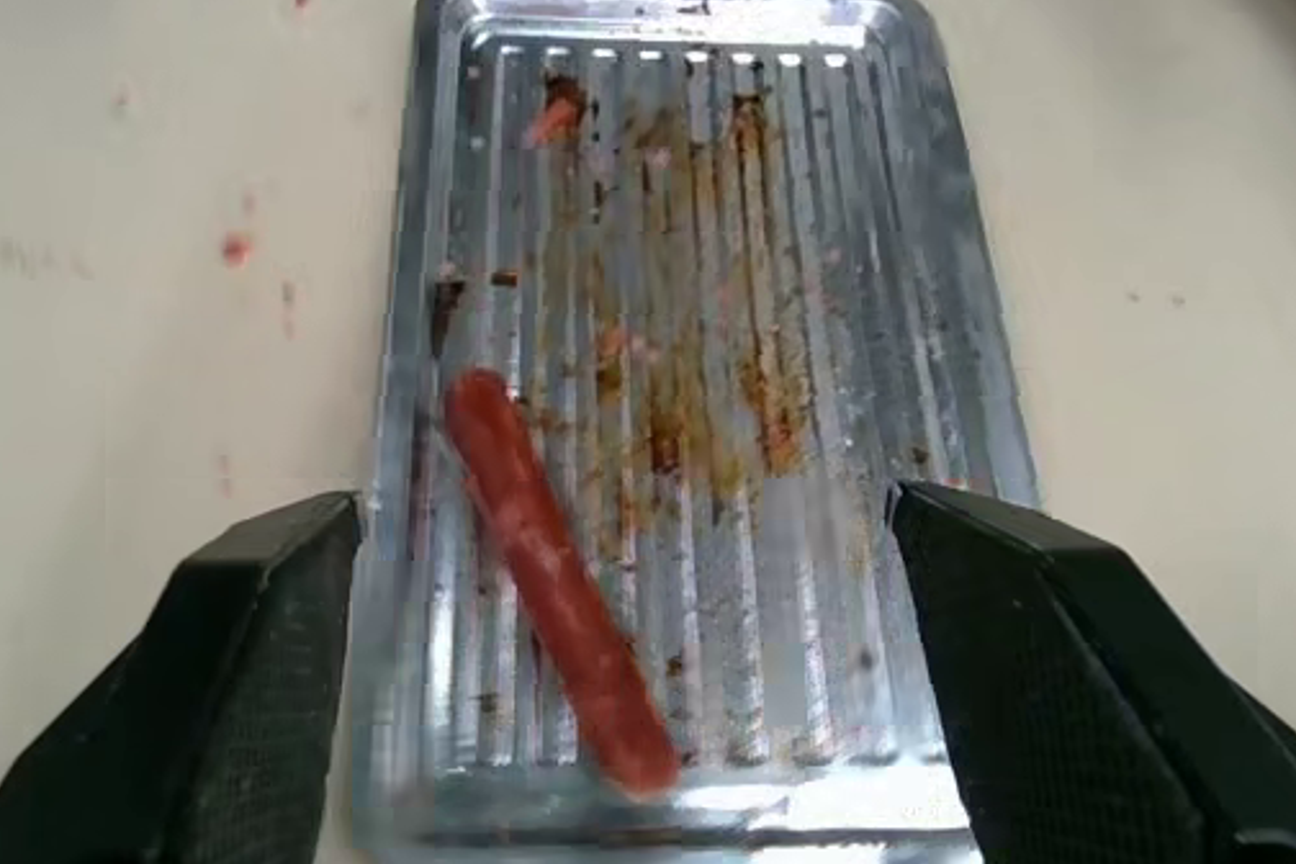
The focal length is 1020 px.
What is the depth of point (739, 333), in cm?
23.5
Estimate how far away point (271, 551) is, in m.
0.080
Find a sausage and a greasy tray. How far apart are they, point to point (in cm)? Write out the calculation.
Sausage: pixel (618, 721), depth ≈ 19.1 cm
Greasy tray: pixel (687, 194), depth ≈ 25.0 cm
Difference across the image ≈ 11.4 cm
Depth difference = 25.0 - 19.1 = 5.9 cm
Distance = sqrt(difference across the image^2 + depth difference^2) = sqrt(11.4^2 + 5.9^2) = 12.8 cm
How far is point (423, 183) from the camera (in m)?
0.246
